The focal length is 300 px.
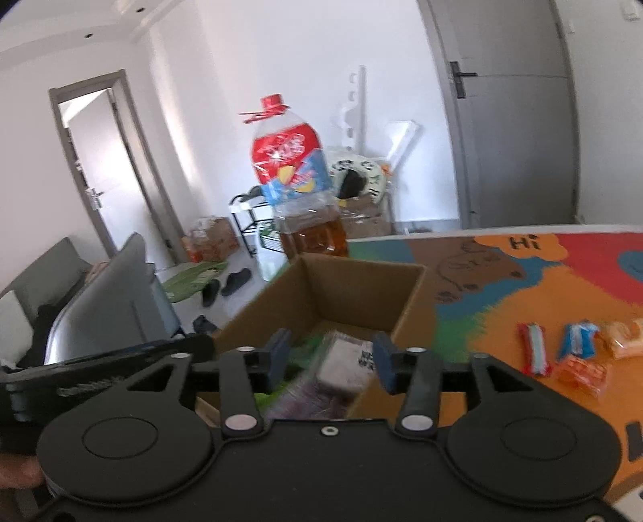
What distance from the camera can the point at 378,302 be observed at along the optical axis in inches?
12.58

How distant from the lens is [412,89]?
1512mm

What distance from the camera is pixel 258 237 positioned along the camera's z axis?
1935 mm

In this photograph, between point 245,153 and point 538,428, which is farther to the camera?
point 245,153

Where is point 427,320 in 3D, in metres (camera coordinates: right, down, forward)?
(0.091, 0.053, 0.268)

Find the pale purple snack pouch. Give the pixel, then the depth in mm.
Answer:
(311, 400), 244 mm

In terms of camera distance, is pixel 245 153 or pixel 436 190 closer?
pixel 436 190

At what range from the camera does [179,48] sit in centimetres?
172.2

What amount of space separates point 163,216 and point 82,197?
0.927 meters

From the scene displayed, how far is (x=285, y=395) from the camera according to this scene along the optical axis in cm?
25.5

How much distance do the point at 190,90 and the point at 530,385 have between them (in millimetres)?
2648

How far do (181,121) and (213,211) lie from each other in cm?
88.1

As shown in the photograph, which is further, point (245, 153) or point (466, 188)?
point (245, 153)

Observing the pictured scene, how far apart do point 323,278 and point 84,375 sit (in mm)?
278

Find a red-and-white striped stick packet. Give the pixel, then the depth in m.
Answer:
(533,347), 0.240 m

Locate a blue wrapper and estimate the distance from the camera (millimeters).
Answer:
(579,339), 213 millimeters

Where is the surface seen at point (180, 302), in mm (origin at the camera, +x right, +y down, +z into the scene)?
(-1142, 288, 2065)

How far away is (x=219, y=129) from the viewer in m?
2.068

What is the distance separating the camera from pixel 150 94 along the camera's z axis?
2.036 meters

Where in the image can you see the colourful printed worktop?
(502,289)

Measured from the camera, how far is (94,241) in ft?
7.438

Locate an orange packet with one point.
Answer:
(583, 372)
